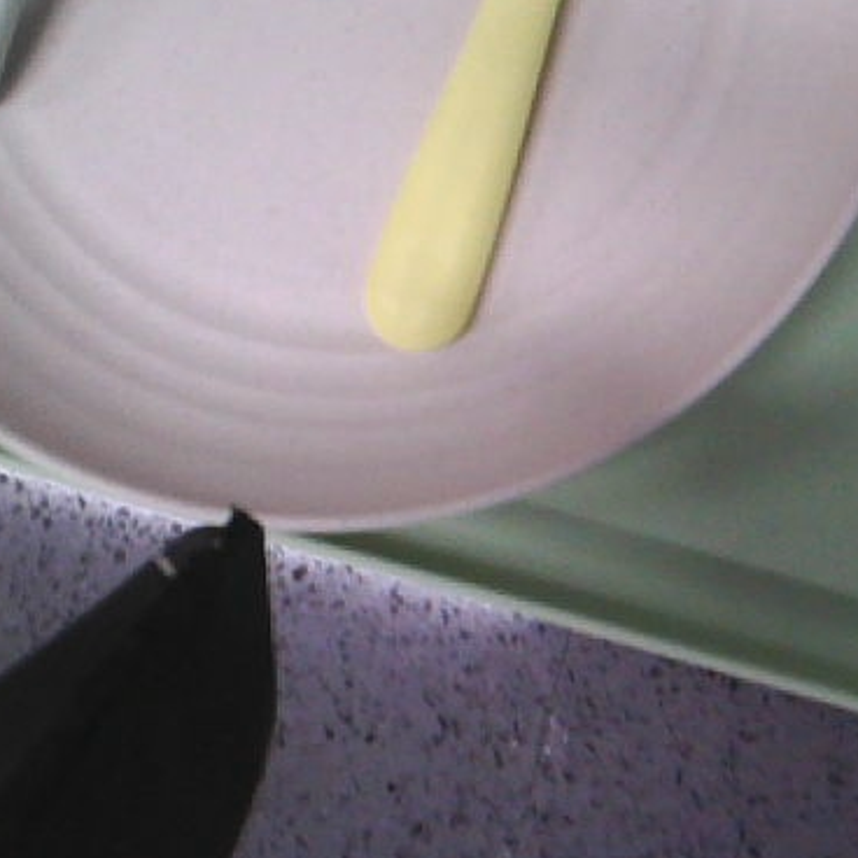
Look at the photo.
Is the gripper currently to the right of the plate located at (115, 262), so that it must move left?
Yes.

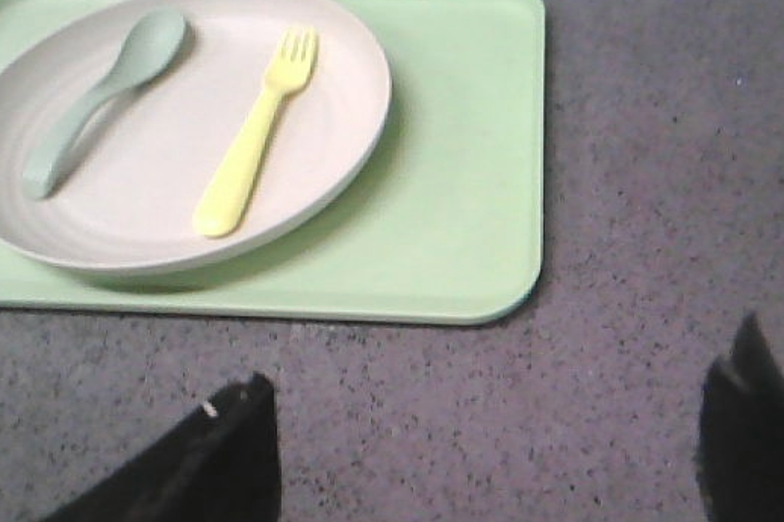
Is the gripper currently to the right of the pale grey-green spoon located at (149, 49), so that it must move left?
Yes.

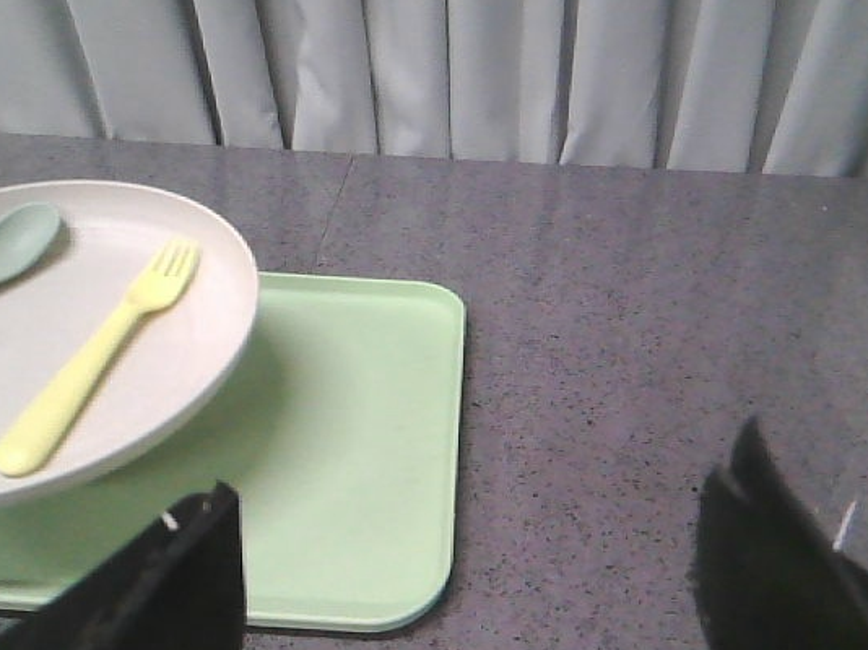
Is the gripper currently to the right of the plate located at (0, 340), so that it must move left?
Yes.

